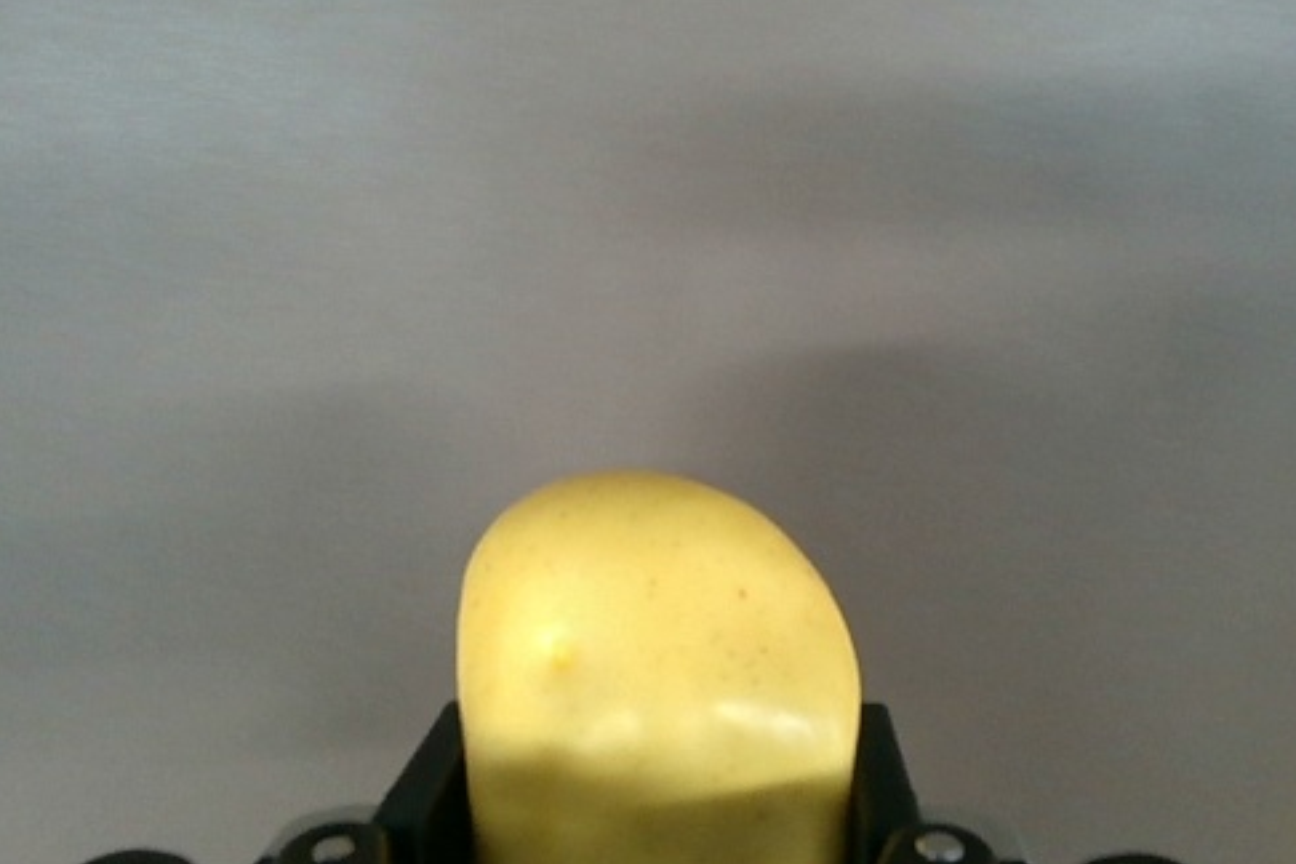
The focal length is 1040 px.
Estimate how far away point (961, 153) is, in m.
0.240
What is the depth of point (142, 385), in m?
0.236
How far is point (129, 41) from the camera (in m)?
0.217
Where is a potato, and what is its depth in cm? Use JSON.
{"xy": [654, 652], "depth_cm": 13.0}
